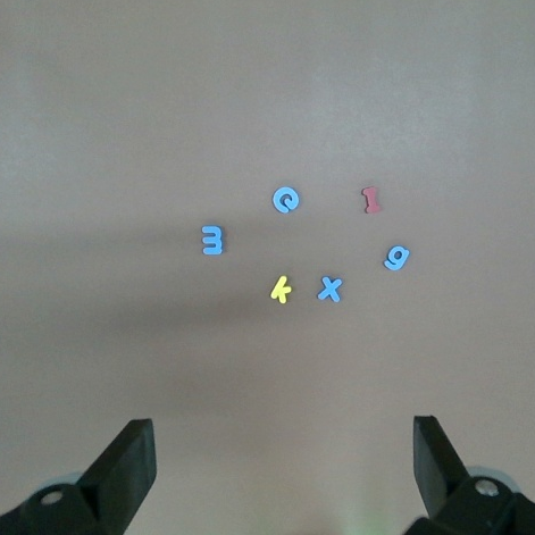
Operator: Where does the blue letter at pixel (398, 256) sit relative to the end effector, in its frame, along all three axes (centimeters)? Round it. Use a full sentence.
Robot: In gripper coordinates, the offset from the fingertips to the blue letter at pixel (398, 256) is 13 cm to the right, 2 cm up and 42 cm forward.
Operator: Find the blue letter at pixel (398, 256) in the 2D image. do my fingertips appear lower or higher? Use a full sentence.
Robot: The fingertips are lower in the 2D image.
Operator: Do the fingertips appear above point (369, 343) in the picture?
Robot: No.
